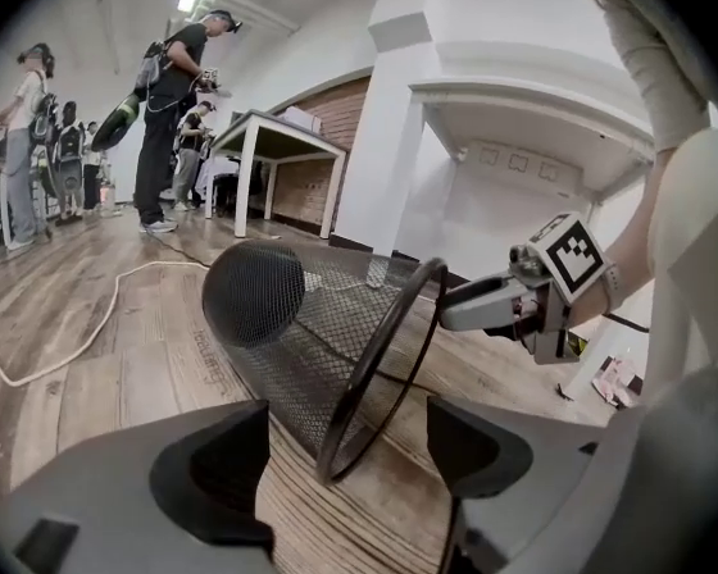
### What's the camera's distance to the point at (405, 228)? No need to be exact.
119 cm

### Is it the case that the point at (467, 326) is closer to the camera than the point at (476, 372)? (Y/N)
Y

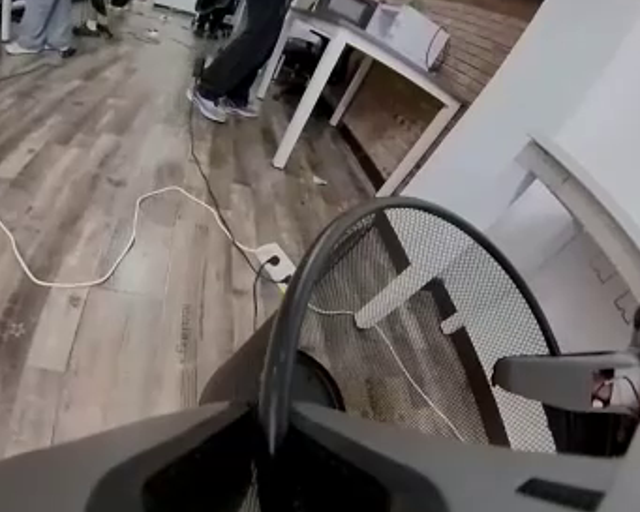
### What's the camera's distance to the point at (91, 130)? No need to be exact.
92 cm

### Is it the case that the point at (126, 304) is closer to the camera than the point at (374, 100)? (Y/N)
Y

